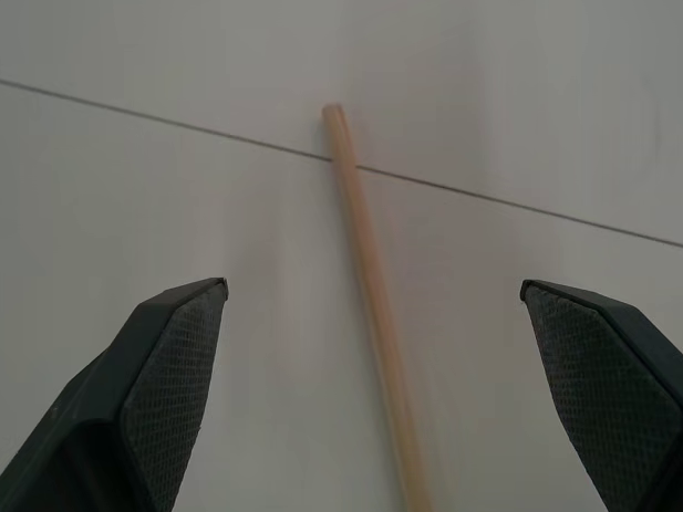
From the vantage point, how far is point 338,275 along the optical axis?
153 mm

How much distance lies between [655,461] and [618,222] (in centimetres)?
14.0

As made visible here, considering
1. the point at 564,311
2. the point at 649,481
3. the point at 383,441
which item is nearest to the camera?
the point at 649,481

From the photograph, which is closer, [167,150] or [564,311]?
[564,311]

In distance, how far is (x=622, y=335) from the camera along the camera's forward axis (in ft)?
0.22

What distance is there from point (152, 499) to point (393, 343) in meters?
0.10

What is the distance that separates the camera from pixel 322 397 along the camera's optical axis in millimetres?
141

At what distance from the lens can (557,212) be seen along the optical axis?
0.568 feet

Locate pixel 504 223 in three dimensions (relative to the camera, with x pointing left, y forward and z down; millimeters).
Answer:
(-62, 168, -12)

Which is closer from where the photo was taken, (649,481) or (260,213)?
(649,481)

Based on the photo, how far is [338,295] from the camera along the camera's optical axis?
0.497 ft

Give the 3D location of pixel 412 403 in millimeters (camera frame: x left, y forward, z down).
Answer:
(-23, 144, 49)

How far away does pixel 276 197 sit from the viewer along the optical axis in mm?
158

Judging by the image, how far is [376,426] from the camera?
141 millimetres

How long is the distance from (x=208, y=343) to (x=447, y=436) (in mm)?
90

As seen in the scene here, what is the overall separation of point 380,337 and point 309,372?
0.03 metres

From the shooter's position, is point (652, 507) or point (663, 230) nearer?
point (652, 507)

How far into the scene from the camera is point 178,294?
0.08m

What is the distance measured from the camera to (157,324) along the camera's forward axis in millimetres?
69

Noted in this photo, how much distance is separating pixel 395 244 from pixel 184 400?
0.331ft

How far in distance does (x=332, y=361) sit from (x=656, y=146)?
16.4cm

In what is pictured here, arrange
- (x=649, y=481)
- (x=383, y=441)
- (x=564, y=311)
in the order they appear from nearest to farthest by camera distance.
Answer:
(x=649, y=481) < (x=564, y=311) < (x=383, y=441)

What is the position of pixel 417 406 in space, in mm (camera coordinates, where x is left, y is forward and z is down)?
(-25, 144, 50)
